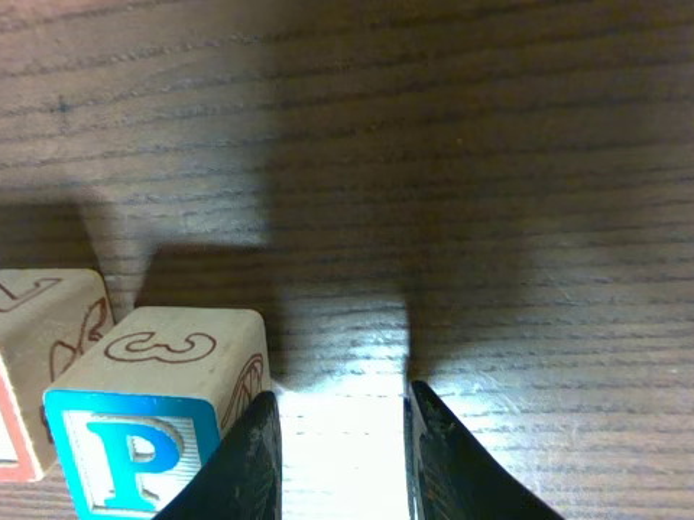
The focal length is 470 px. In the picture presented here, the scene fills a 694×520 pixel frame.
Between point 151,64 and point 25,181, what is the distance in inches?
1.47

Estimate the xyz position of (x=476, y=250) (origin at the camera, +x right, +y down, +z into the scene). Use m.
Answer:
(0.024, -0.002, 0.090)

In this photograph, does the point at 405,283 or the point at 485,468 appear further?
the point at 405,283

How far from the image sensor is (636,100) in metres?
0.079

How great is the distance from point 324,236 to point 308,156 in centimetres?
1.6

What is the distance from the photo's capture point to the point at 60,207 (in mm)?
95

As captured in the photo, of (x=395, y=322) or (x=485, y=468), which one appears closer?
(x=485, y=468)

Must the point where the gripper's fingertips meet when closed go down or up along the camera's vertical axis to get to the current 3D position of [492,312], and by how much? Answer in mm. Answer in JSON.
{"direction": "up", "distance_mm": 24}

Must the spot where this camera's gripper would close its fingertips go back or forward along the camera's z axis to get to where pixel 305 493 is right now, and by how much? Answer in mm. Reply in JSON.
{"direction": "forward", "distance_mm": 20}

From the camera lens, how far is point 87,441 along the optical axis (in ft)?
0.247

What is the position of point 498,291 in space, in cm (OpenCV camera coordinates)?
(2.9, 0.6, 9.2)

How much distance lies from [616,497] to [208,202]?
0.109 metres

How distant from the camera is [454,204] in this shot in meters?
0.087

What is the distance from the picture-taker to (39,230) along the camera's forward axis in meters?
0.097

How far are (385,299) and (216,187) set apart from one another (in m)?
0.040

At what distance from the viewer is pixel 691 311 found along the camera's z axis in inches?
3.54

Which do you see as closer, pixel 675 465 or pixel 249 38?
pixel 249 38

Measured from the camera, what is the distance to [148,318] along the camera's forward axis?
3.72 inches

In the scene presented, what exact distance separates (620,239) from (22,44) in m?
0.116

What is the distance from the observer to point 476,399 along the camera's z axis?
0.101 meters

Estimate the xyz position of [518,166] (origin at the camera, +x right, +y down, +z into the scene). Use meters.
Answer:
(0.030, -0.017, 0.084)

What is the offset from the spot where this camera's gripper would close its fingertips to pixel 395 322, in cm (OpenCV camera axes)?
(1.3, -2.2, 0.2)

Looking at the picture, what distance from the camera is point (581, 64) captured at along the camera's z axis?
0.255ft

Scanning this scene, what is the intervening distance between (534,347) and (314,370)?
0.150 feet

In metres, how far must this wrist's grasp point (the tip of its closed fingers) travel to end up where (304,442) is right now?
0.018
